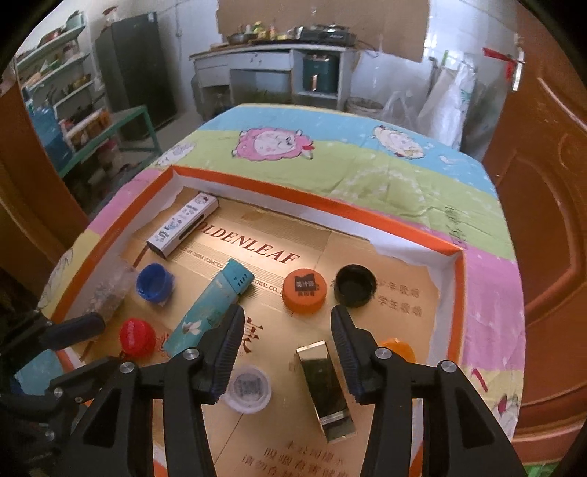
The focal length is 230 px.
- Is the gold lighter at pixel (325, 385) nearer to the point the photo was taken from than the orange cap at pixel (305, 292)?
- yes
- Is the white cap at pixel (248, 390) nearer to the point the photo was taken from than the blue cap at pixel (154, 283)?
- yes
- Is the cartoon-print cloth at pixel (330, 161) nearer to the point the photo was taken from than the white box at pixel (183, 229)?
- no
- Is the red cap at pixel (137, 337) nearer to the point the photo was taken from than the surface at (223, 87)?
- yes
